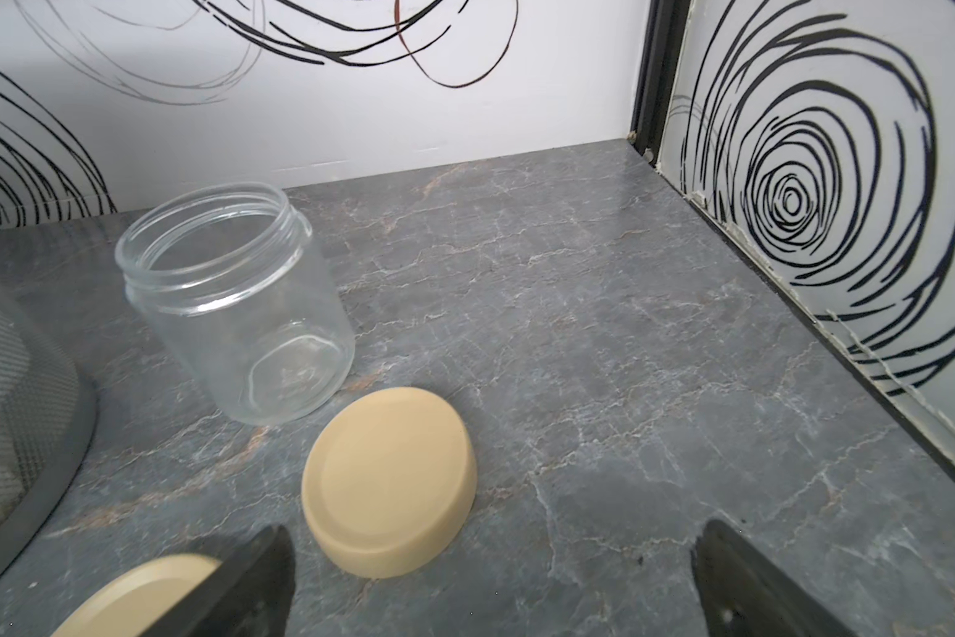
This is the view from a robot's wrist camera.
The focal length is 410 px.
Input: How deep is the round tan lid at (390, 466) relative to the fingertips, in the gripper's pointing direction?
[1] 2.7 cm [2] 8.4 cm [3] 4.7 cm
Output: 2
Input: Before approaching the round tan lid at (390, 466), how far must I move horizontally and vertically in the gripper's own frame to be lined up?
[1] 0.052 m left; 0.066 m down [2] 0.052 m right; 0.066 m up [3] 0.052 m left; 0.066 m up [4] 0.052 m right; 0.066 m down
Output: 1
